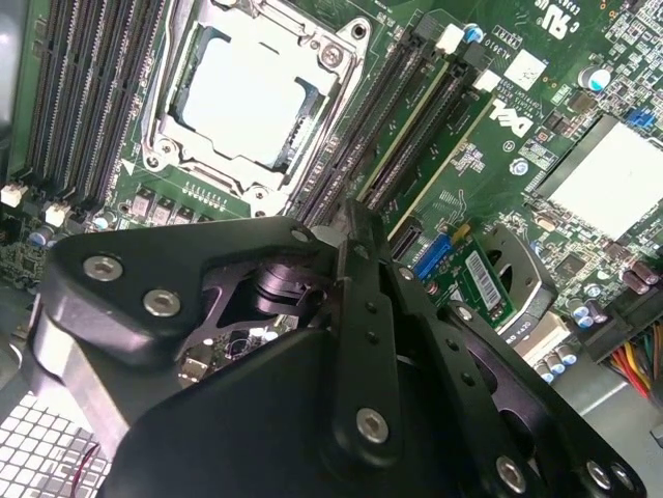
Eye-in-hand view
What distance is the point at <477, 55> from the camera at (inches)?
about 5.8 inches
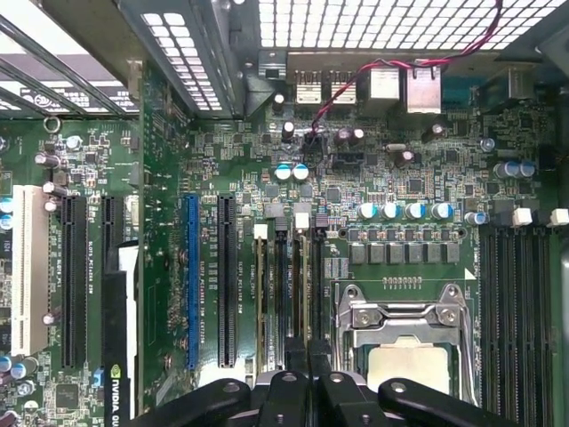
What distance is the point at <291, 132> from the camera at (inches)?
about 7.3 inches
